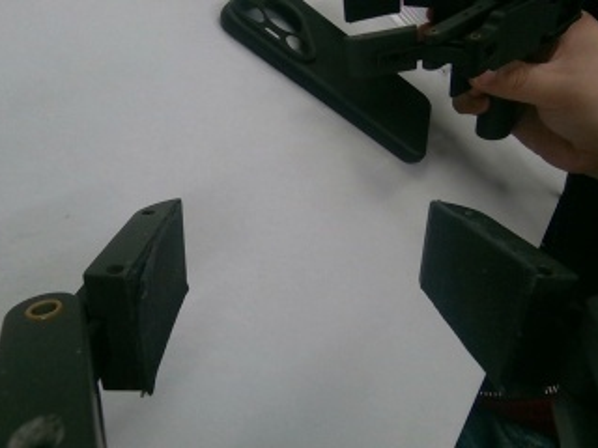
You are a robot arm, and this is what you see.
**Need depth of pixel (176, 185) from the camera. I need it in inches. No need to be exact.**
7 inches.

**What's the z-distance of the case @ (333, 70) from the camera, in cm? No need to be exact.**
27 centimetres.

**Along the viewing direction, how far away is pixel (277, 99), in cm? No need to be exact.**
25 centimetres.

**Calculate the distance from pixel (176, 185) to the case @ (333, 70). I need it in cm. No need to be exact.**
15 centimetres.

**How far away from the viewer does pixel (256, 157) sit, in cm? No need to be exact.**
22 centimetres.

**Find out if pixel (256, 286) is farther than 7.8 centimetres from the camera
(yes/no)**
Yes.

